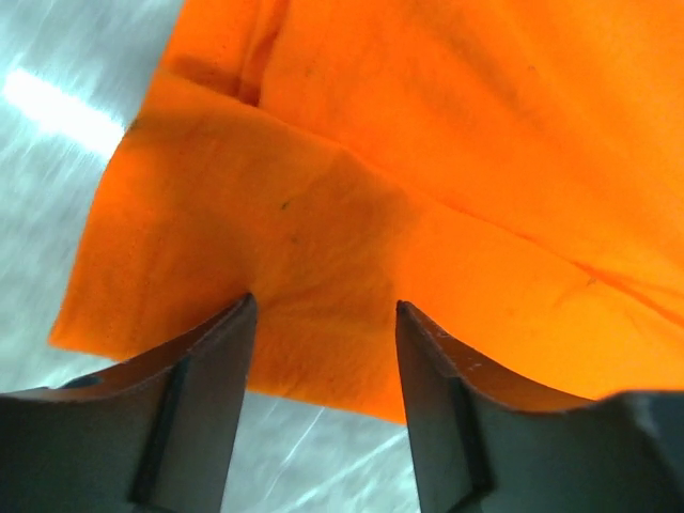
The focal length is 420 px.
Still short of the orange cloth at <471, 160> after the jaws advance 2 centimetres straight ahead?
yes
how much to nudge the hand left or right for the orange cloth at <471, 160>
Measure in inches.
Seen from the wrist camera, the orange cloth at <471, 160> is offset from the fingertips by 2.0 inches right.
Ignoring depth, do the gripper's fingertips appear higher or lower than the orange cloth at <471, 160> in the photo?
The gripper's fingertips are lower in the photo.
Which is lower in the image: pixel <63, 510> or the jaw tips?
Pixel <63, 510> is lower in the image.
